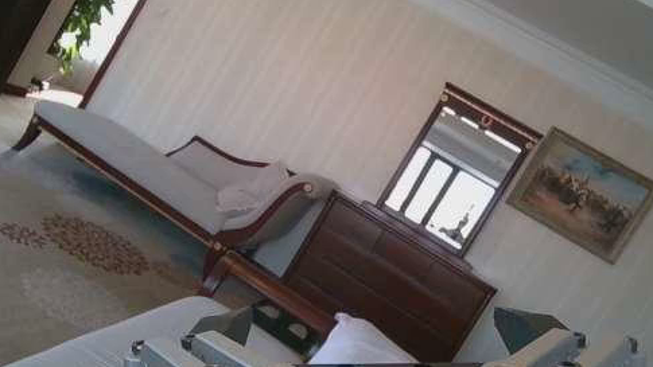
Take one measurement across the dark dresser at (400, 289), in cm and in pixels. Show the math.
True size ≈ 113.1 cm
Edges: (309, 234), (469, 331)
Size in the image = √((469 - 309)² + (331 - 234)²) = 187 px
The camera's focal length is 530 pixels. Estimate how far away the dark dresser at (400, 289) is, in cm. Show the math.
Distance = focal length · true size / size in the image = 530 · 113.1 / 187 = 320.6 cm
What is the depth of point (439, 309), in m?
3.195
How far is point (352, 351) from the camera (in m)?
1.511
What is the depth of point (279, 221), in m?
3.311
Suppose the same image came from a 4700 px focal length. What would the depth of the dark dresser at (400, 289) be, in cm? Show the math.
Distance = focal length · true size / size in the image = 4700 · 113.1 / 187 = 2842.6 cm
